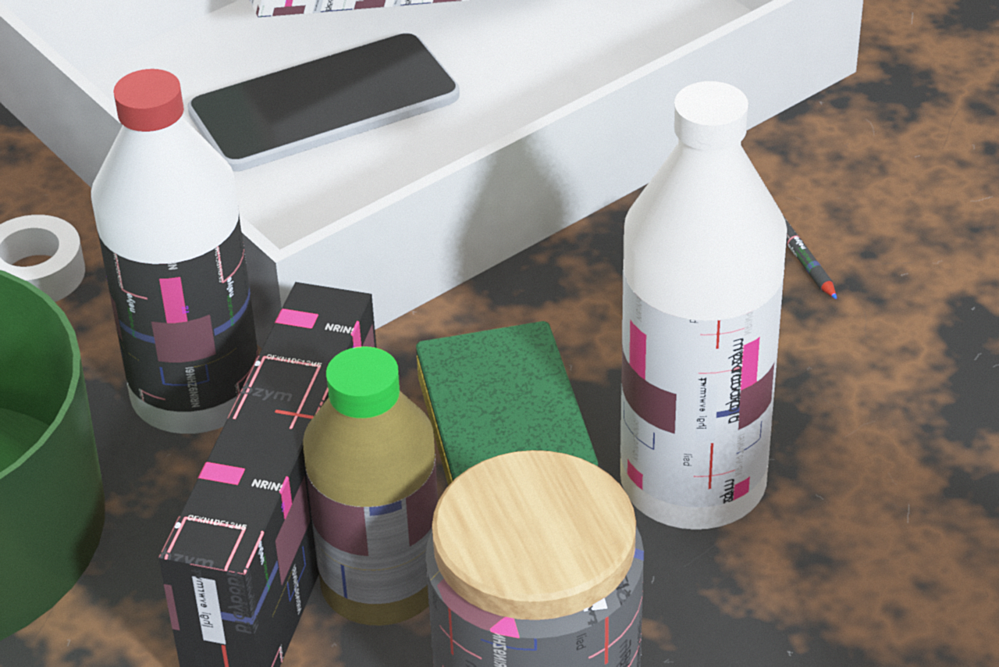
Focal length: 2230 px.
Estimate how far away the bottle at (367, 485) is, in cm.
97.6
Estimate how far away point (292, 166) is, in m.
1.245
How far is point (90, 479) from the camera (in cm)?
102.0
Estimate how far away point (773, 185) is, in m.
1.227
